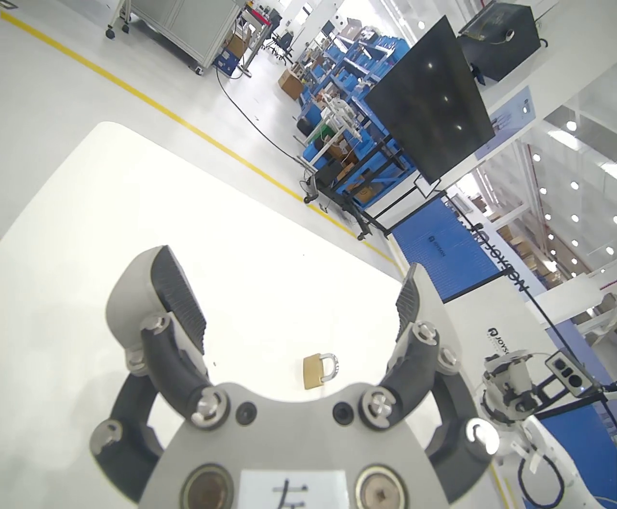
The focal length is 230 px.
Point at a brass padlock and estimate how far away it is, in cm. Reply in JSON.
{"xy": [314, 365], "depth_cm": 34.1}
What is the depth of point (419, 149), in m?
2.31
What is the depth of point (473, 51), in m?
2.50
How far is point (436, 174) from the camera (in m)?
2.59
